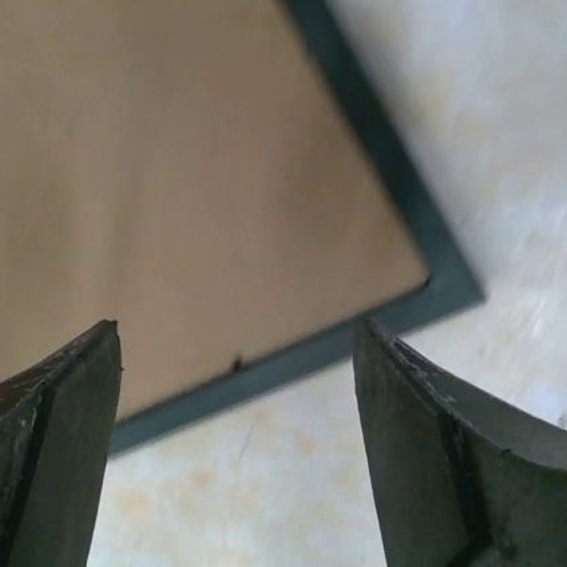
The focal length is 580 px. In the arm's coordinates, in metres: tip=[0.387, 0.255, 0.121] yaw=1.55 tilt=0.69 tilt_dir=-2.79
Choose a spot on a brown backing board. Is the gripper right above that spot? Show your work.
Brown backing board: at (12, 115)
Where the gripper would land: (304, 251)
Offset right in the picture ≈ -0.138 m
Offset up in the picture ≈ 0.052 m
Picture right, in the arm's axes = (cos(yaw), sin(yaw)) = (cos(1.55), sin(1.55)) = (0.021, 1.000)
Picture up, in the arm's axes = (-sin(yaw), cos(yaw)) = (-1.000, 0.021)
Move = offset right × picture right + offset up × picture up = -0.138 × (0.021, 1.000) + 0.052 × (-1.000, 0.021) = (-0.055, -0.137) m
Goal = tip + move = (0.387, 0.255) + (-0.055, -0.137) = (0.332, 0.118) m
Length of the move = √((-0.055)² + (-0.137)²) = 0.148 m
Lined up (within 0.02 m)? 0.148 ≥ 0.02, so no
